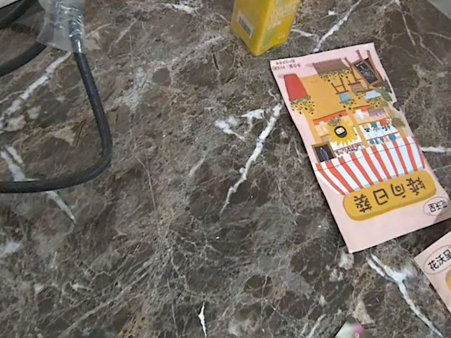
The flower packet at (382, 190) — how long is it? around 17.0 centimeters
